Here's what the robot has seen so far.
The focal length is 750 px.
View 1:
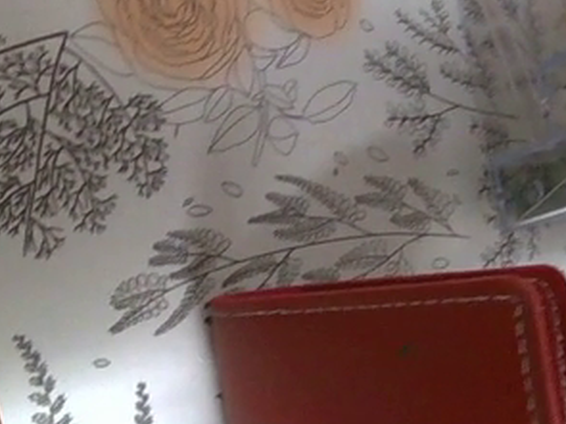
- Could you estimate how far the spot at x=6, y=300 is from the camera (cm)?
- 14.9cm
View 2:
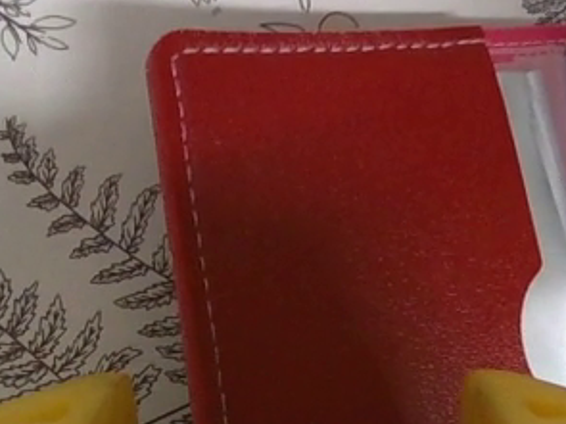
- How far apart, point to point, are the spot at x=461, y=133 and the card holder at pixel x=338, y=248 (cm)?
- 2.8cm
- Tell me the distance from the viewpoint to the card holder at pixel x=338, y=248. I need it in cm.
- 10.6cm
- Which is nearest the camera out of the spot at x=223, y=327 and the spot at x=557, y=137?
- the spot at x=223, y=327
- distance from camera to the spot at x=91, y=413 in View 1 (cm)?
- 15.7cm
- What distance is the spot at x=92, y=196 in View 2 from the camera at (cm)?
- 11.8cm
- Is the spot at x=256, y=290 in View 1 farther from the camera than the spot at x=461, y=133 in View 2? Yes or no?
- yes
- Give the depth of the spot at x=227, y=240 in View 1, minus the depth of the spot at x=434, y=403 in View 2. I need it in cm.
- 7.0cm
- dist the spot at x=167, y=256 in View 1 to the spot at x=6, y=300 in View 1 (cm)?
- 3.6cm
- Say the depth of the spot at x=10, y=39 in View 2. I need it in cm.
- 11.6cm
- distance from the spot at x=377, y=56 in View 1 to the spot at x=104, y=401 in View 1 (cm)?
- 11.6cm
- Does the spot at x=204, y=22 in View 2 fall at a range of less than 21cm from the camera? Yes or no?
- yes
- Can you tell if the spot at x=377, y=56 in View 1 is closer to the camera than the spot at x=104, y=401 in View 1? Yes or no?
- no
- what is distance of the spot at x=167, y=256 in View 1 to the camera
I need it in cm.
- 16.9cm
